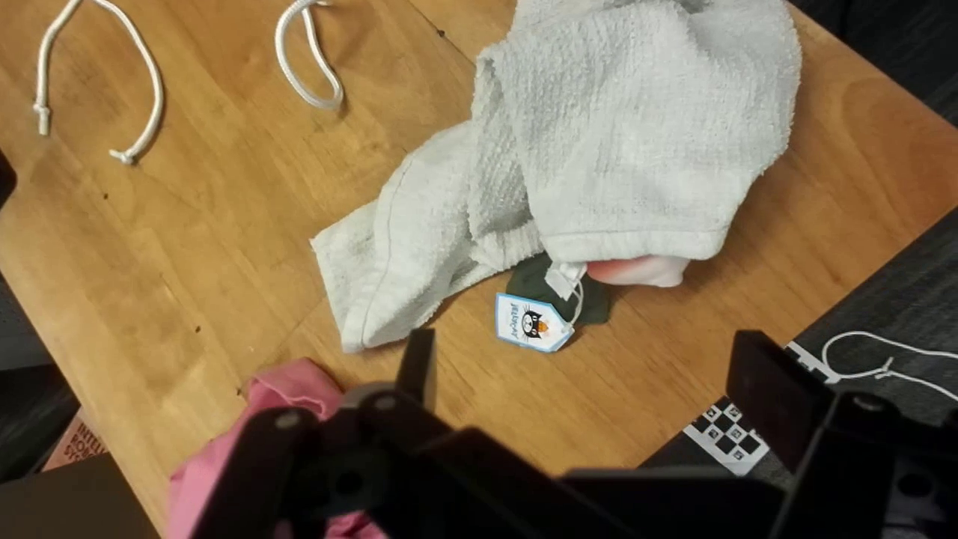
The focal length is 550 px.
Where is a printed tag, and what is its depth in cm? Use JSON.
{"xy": [530, 324], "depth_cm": 34.4}
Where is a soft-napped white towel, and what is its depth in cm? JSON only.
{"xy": [610, 152], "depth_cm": 26.2}
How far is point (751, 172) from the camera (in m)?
0.244
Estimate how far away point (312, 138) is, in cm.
41.8
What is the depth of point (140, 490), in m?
0.469
